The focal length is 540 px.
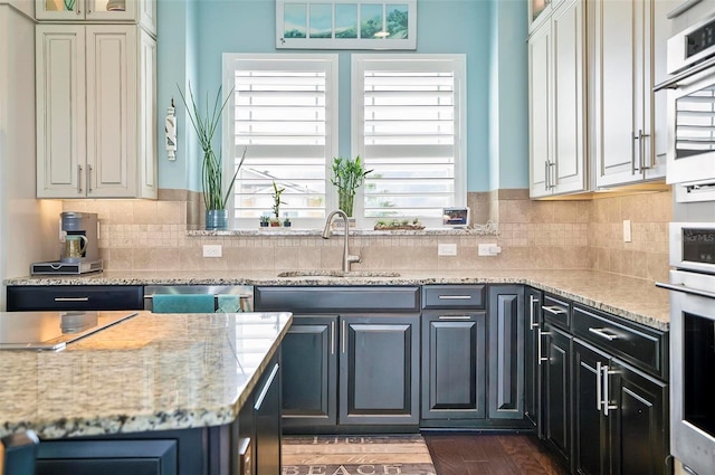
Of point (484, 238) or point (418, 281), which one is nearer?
point (418, 281)

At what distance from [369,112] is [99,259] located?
7.01 ft

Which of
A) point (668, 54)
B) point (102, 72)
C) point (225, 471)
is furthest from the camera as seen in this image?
point (102, 72)

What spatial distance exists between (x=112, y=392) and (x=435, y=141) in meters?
3.30

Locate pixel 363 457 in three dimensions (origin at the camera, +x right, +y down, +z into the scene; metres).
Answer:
(0.03, 1.17, 2.89)

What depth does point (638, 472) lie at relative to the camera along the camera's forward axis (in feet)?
6.08

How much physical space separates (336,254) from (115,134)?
1.62m

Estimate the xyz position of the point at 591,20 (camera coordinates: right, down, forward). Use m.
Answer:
(1.20, -1.11, 2.77)

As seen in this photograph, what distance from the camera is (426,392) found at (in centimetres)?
317

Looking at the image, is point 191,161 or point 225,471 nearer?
point 225,471

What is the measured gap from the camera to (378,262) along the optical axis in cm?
380

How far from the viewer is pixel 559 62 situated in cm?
314

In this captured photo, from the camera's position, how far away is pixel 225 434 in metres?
1.00

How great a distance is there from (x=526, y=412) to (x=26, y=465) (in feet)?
9.71

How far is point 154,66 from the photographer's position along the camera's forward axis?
3646 millimetres

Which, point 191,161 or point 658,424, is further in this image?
point 191,161

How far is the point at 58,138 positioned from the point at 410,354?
257cm

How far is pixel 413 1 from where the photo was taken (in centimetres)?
393

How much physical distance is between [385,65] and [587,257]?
1.97 meters

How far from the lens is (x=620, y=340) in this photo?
198 centimetres

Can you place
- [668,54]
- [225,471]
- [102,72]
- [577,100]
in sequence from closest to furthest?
1. [225,471]
2. [668,54]
3. [577,100]
4. [102,72]

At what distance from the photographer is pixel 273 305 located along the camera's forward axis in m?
3.16

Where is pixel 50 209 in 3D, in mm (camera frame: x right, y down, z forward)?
(-2023, -184, 3582)
